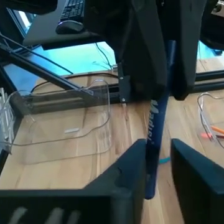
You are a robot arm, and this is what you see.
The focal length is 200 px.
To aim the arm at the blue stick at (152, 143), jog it 0.5 cm to the left and 0.3 cm up.
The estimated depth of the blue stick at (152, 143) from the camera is 10.6 cm.
